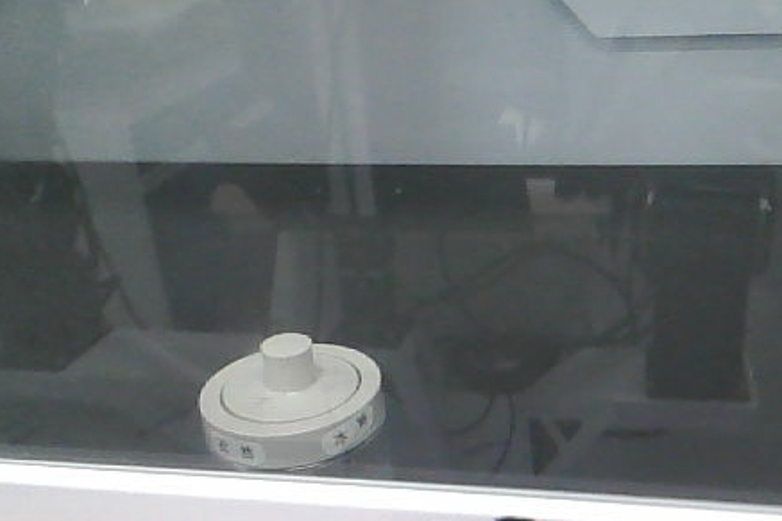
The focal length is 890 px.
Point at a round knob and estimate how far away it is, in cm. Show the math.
Location: (289, 355)
Opposite edges: (263, 365), (313, 359)
Size in the image = sqrt((313 - 263)^2 + (365 - 359)^2) = 50 px
Physical size ≈ 2.1 cm
Depth = focal length * physical size / size in the image = 890 * 2.1 / 50 = 37.4 cm
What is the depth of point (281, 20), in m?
0.88
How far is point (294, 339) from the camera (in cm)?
37.6
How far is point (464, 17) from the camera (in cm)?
86.8
